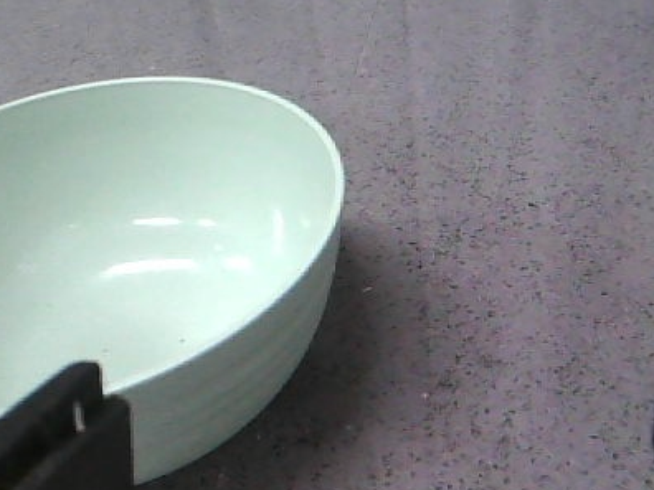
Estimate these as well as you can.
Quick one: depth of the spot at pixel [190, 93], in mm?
380 millimeters

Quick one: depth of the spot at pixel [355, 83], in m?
0.567 meters

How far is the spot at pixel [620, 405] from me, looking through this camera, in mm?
332 millimeters

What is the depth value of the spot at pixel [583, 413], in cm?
33.1 centimeters

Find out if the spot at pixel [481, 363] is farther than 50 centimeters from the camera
no

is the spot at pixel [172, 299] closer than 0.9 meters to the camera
yes

